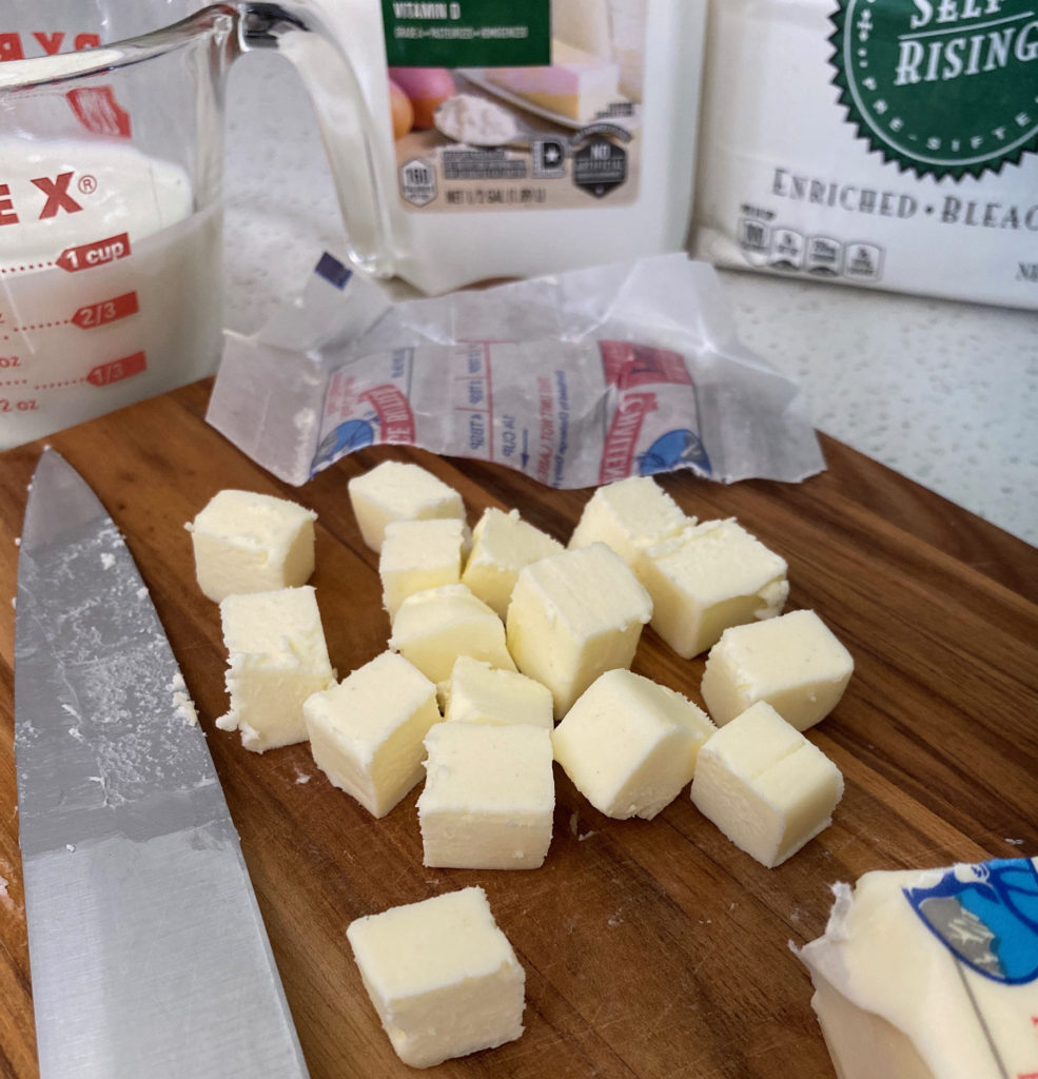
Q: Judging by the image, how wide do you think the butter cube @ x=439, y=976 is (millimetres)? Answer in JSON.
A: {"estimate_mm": 21}
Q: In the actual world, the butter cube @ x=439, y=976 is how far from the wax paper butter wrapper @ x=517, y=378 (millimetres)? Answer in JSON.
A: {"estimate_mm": 137}
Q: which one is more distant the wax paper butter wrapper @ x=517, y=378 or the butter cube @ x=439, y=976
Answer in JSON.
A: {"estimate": "wax paper butter wrapper"}
